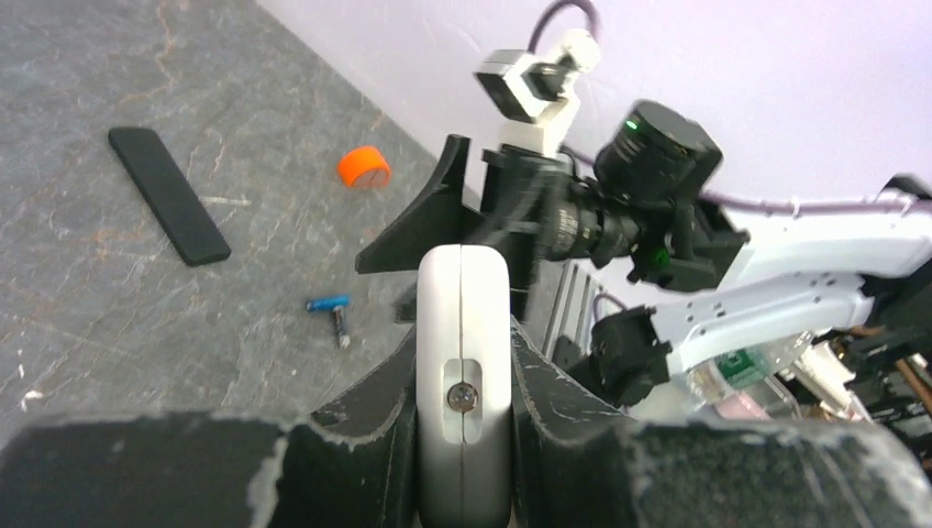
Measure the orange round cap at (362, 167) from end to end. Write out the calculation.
True span ≈ 6.4 cm
Endpoints: (336, 167), (389, 167)
Apparent span = 389 − 336 = 53 px
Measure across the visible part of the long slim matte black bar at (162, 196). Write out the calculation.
True span ≈ 3.9 cm
Endpoints: (149, 205), (187, 182)
Apparent span = √((187 − 149)² + (205 − 182)²) = 44 px
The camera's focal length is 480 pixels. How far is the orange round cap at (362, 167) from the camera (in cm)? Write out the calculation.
Depth = focal length × true span ÷ apparent span = 480 × 6.4 ÷ 53 = 58.0 cm
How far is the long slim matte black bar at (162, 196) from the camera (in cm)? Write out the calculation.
Depth = focal length × true span ÷ apparent span = 480 × 3.9 ÷ 44 = 42.5 cm
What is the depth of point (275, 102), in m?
0.60
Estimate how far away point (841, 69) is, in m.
0.60
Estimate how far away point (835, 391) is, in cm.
123.7
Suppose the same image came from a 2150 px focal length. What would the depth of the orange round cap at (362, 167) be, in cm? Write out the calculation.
Depth = focal length × true span ÷ apparent span = 2150 × 6.4 ÷ 53 = 259.6 cm
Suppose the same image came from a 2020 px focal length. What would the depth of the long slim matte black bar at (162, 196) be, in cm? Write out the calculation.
Depth = focal length × true span ÷ apparent span = 2020 × 3.9 ÷ 44 = 179.0 cm
